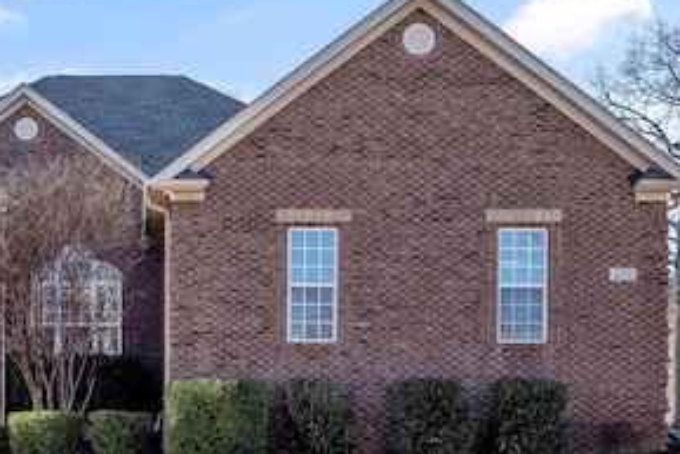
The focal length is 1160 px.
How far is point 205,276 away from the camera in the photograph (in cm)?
1661

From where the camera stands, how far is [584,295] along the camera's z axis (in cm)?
1754

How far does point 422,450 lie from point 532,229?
3.67m

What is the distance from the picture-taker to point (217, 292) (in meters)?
16.6

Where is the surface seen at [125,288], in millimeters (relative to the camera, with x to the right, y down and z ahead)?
(-4175, 1204, 22318)

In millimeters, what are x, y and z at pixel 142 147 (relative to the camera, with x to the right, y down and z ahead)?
(-4330, -1757, 25083)

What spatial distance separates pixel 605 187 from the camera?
17618 mm

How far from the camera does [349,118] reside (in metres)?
17.1

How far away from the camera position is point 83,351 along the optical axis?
1714 centimetres

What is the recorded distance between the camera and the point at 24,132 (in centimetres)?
2407

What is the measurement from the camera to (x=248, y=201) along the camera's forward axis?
55.1 ft

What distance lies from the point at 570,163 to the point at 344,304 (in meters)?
3.94

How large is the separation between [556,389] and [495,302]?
1.49m

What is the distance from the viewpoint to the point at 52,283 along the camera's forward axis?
16.8 meters

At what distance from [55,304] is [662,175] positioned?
29.7ft

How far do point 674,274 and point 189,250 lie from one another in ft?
57.1

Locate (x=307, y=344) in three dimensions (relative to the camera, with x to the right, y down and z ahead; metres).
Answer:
(-0.48, 1.69, 16.77)

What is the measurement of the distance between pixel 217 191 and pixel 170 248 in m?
1.07
